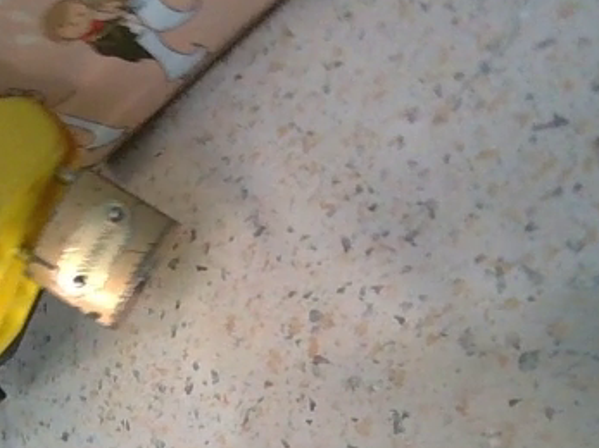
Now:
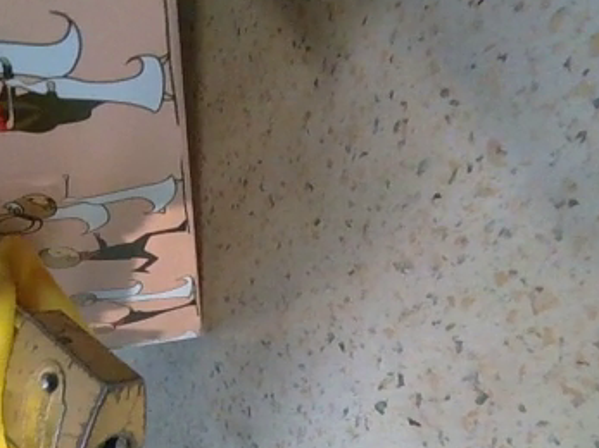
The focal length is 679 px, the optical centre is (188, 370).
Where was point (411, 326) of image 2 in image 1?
[207, 187]
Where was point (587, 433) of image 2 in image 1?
[337, 235]
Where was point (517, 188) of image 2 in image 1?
[299, 60]
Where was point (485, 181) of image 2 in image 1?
[277, 59]
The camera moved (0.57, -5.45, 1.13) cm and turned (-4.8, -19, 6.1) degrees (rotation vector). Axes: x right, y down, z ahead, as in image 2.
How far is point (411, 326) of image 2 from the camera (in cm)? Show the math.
Match in image 1: (207, 187)
Lens distortion: small
Corrected for the turn = (207, 187) rotated by (4.8, 19, -6.1) degrees = (421, 96)
Parallax in y = 96 - 326 = -230 px
Pixels from centre = 96 - 370 = -274 px
Depth = (focal length · move down - pixels from centre · move ahead) / parallax = (679 · (-5.45) - (-274) · 1.13) / (-230) = (-3700.55 - (-309.62)) / (-230) = -3390.93 / (-230) = 14.7 cm
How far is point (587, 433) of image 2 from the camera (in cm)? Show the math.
Match in image 1: (337, 235)
Lens distortion: small
Corrected for the turn = (337, 235) rotated by (4.8, 19, -6.1) degrees = (586, 119)
Parallax in y = 119 - 433 = -314 px
Pixels from centre = 119 - 370 = -251 px
Depth = (focal length · move down - pixels from centre · move ahead) / parallax = (679 · (-5.45) - (-251) · 1.13) / (-314) = (-3700.55 - (-283.63)) / (-314) = -3416.92 / (-314) = 10.9 cm
